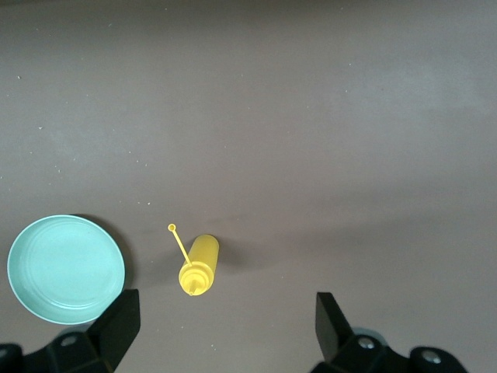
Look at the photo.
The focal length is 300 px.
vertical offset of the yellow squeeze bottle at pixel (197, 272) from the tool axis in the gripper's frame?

Down 8.1 cm.

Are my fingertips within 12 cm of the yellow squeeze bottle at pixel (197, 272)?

No.

